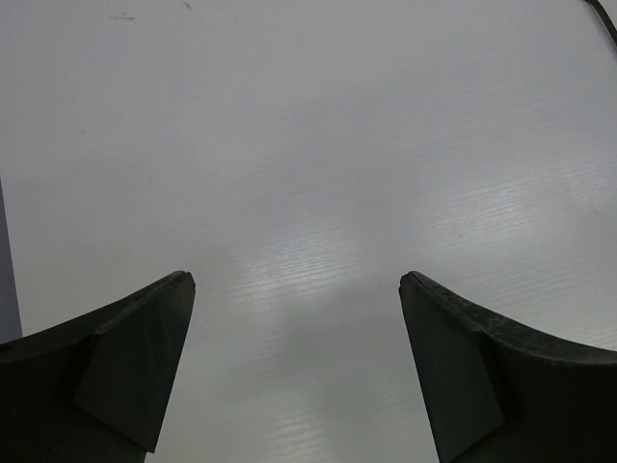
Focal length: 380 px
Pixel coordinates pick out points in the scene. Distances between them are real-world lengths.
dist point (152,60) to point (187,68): 3.1 centimeters
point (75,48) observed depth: 31.5 centimeters
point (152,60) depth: 30.9 centimeters
